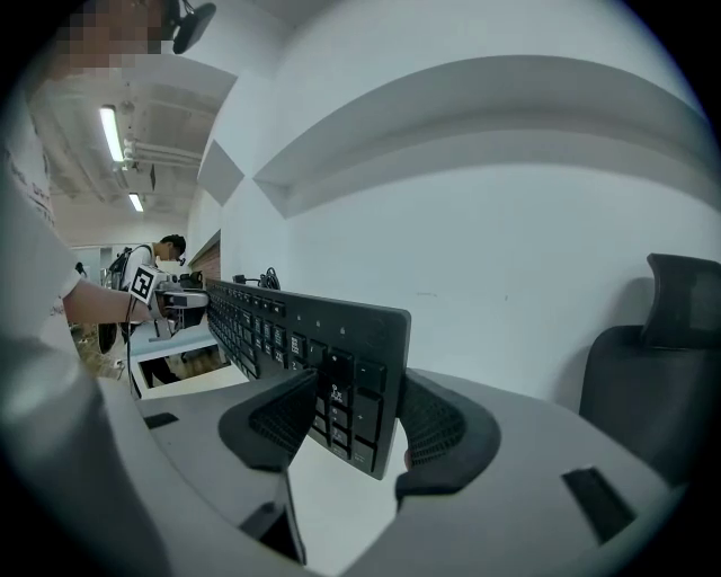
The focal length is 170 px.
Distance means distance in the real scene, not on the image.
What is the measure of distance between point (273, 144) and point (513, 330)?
2.818 ft

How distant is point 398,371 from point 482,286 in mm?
333

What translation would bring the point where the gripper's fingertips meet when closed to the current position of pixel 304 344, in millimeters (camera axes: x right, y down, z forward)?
(-31, -12, 5)

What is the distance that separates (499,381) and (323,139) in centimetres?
77.3

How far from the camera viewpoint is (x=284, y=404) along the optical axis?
73mm

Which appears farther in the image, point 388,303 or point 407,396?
point 388,303

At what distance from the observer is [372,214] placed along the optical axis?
1.484ft

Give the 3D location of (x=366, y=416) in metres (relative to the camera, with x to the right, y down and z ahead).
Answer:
(0.004, 0.086, 0.095)

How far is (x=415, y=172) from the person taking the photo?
0.374m

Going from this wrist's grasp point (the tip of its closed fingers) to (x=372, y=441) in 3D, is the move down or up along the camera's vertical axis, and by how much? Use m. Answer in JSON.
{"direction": "down", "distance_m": 0.055}

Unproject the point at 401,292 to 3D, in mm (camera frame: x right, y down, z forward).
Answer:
(104, 19, 422)

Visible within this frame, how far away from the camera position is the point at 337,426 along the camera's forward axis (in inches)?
4.09

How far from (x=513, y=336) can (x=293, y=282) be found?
728 mm

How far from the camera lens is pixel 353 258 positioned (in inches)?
19.67

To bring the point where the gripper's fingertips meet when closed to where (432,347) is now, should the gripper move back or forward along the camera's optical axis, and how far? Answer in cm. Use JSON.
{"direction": "forward", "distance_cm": 27.8}

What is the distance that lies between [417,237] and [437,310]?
18.0cm

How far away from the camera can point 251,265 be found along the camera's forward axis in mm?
594

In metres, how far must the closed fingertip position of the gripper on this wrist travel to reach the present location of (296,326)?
0.045

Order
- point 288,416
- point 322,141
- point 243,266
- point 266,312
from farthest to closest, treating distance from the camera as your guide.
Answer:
point 243,266
point 322,141
point 266,312
point 288,416

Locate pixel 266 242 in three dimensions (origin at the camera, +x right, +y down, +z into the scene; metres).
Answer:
(-0.384, -0.172, 0.636)

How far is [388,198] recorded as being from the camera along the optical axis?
16.65 inches

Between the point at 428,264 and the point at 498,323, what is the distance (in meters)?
0.204

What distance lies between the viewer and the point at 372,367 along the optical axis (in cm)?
9.3

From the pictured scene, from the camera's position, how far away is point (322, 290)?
579mm

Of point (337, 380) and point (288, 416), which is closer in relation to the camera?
point (288, 416)

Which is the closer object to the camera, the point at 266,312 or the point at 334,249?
the point at 266,312

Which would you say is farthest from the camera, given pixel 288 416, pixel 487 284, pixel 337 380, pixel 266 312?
pixel 487 284
